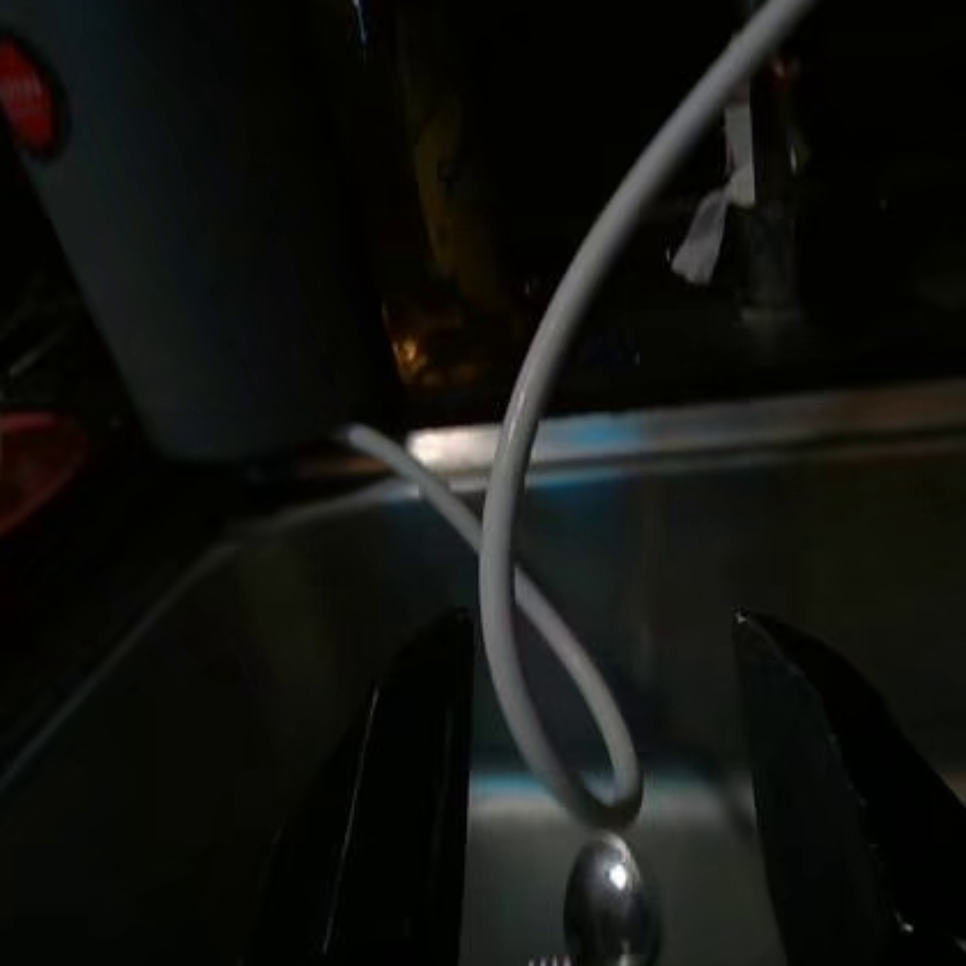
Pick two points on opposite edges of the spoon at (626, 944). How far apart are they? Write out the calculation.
Physical span ≈ 4.1 cm
Edges: (576, 961), (658, 934)
Apparent span = √((658 - 576)² + (961 - 934)²) = 86 px
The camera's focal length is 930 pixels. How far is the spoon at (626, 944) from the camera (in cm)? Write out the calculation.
Distance from the camera = focal length · physical span / apparent span = 930 · 4.1 / 86 = 44.3 cm
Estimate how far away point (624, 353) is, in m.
0.455
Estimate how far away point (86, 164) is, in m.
0.361
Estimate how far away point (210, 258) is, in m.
0.380
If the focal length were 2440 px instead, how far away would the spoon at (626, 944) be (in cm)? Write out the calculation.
Distance from the camera = focal length · physical span / apparent span = 2440 · 4.1 / 86 = 116.3 cm
